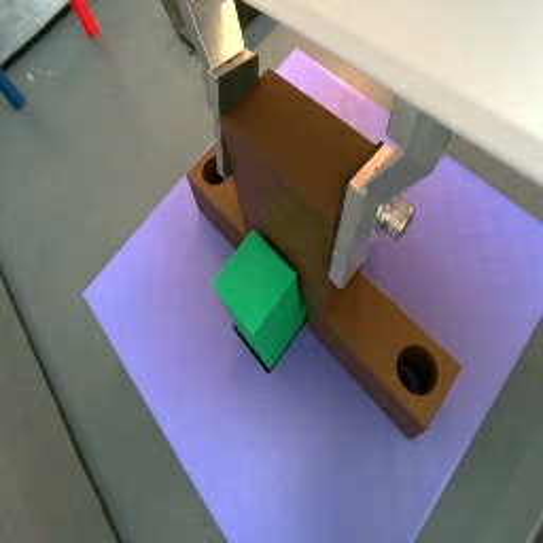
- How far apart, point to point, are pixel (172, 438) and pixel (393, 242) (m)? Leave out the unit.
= 0.166
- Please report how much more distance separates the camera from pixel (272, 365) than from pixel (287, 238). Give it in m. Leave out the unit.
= 0.041
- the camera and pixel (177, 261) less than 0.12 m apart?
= no
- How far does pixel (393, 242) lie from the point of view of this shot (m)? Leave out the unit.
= 0.216
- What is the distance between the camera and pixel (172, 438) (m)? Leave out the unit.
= 0.199
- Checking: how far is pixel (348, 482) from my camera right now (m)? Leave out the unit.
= 0.176
